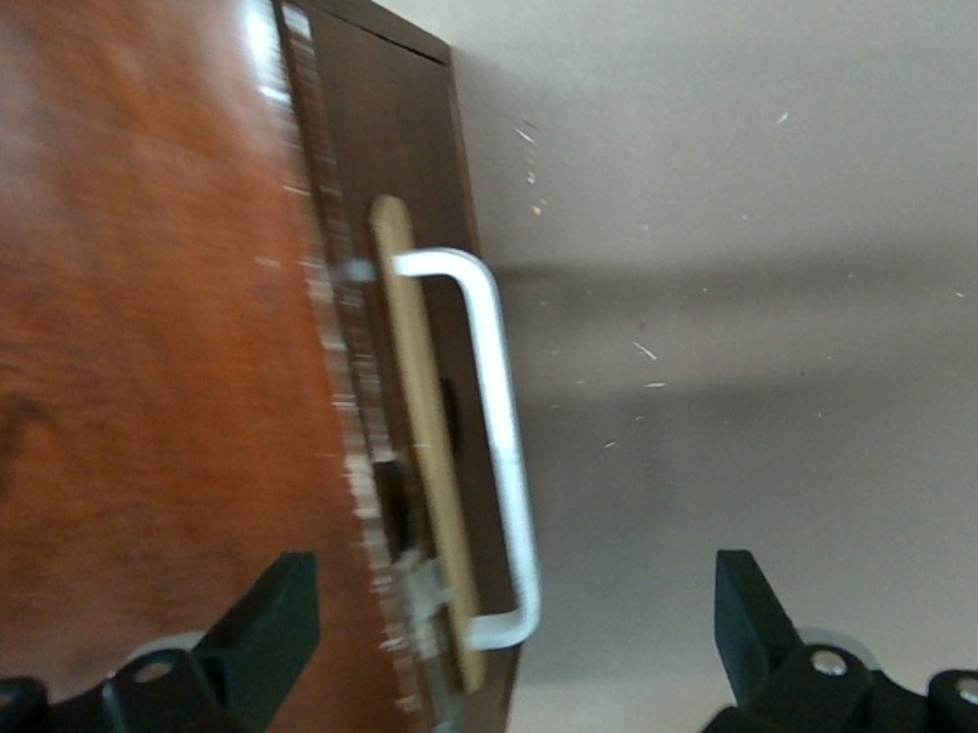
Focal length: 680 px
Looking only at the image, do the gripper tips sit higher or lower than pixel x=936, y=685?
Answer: higher
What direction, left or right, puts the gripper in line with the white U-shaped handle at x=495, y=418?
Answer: left
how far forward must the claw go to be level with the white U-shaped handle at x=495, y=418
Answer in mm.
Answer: 87 mm
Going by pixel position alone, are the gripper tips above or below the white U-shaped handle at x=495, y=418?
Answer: below
